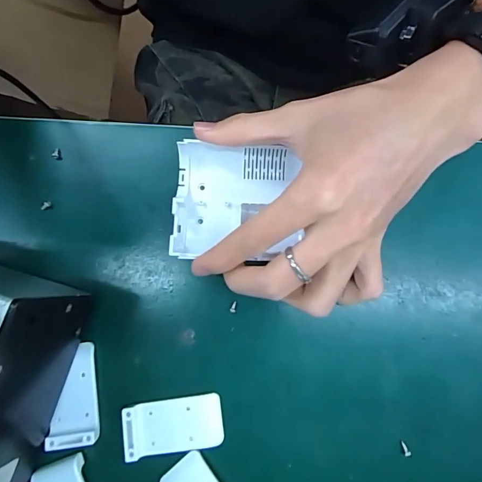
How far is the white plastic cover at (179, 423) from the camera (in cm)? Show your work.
Opposite edges: (122, 435), (222, 419)
Actual size: about 5.8 cm
Apparent size = sqrt((222 - 122)^2 + (435 - 419)^2) = 101 px
Focal length: about 380 px
Depth = focal length * actual size / apparent size = 380 * 5.8 / 101 = 21.8 cm
